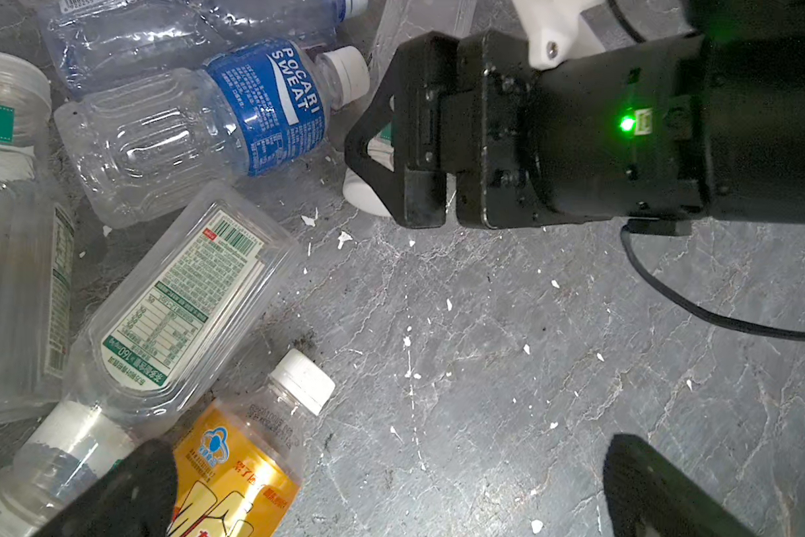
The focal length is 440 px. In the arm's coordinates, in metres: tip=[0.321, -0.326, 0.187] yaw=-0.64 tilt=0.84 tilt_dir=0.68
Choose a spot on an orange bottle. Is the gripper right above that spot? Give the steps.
Orange bottle: at (232, 499)
Where the gripper would land: (315, 424)
Error right in the image: about -0.035 m
Error up in the image: about -0.025 m
Image right, in the arm's axes = (cos(yaw), sin(yaw)) = (cos(-0.64), sin(-0.64)) = (0.802, -0.597)
Image up, in the arm's axes = (-sin(yaw), cos(yaw)) = (0.597, 0.802)
Move = error right * image right + error up * image up = -0.035 * (0.802, -0.597) + (-0.025) * (0.597, 0.802) = (-0.043, 0.001) m
New position = tip + move = (0.321, -0.326) + (-0.043, 0.001) = (0.278, -0.325) m
Distance to move = sqrt((-0.043)^2 + 0.001^2) = 0.043 m
Lined up (within 0.02 m)? 0.043 >= 0.02, so no
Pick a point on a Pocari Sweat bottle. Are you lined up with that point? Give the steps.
Pocari Sweat bottle: at (240, 115)
Where the gripper would land: (315, 424)
Error right in the image: about -0.047 m
Error up in the image: about 0.137 m
Image right, in the arm's axes = (cos(yaw), sin(yaw)) = (cos(-0.64), sin(-0.64)) = (0.802, -0.597)
Image up, in the arm's axes = (-sin(yaw), cos(yaw)) = (0.597, 0.802)
Move = error right * image right + error up * image up = -0.047 * (0.802, -0.597) + 0.137 * (0.597, 0.802) = (0.044, 0.138) m
New position = tip + move = (0.321, -0.326) + (0.044, 0.138) = (0.365, -0.188) m
Distance to move = sqrt(0.044^2 + 0.138^2) = 0.145 m
Lined up (within 0.02 m)? 0.145 >= 0.02, so no
